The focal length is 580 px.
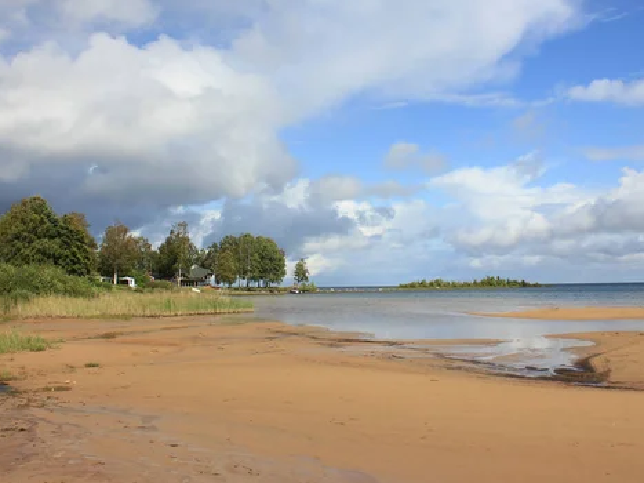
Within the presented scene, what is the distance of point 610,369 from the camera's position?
55.6ft

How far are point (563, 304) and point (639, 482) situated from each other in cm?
6500

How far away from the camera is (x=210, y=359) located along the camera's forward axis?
18932mm

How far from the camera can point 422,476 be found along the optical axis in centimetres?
675

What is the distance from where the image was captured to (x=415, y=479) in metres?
6.65

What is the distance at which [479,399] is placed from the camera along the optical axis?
1133 centimetres

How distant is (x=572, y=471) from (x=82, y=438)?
6385 mm

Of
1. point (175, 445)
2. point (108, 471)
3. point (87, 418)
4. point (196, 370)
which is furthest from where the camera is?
point (196, 370)

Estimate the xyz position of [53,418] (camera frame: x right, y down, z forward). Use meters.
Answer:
(-4.30, 2.83, 9.35)

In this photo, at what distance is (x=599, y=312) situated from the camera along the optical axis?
47.3m

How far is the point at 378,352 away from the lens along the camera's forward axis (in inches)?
845

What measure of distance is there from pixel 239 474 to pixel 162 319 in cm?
3413

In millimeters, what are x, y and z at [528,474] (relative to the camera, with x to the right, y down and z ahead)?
(2422, 2720, 6824)

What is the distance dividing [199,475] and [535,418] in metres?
5.87

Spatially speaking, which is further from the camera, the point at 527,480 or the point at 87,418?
the point at 87,418

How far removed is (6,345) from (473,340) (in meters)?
18.4

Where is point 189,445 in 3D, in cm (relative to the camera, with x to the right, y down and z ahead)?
(-179, 275, 790)

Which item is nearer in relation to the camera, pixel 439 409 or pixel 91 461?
pixel 91 461

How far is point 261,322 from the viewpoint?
3906 cm

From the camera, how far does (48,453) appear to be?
715cm

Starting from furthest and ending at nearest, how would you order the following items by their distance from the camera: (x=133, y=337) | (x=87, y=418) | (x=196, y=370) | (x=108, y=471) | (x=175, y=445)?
(x=133, y=337) → (x=196, y=370) → (x=87, y=418) → (x=175, y=445) → (x=108, y=471)

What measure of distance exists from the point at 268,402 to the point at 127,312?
105 feet

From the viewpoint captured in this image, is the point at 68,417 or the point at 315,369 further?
the point at 315,369
